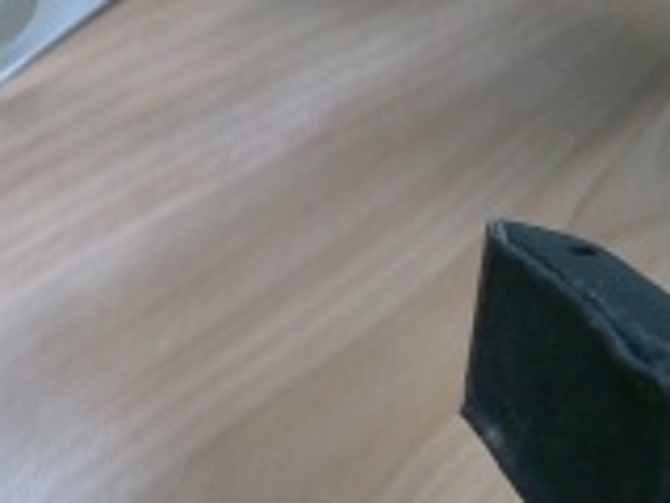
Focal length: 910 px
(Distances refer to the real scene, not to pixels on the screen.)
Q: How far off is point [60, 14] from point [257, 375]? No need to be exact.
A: around 10 cm
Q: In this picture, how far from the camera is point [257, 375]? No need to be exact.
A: around 15 cm
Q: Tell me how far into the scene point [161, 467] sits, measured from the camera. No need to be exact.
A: around 14 cm
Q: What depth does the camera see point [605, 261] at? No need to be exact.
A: around 9 cm
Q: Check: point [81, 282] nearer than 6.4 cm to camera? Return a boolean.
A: false
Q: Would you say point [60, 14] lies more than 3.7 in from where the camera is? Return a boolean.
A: true
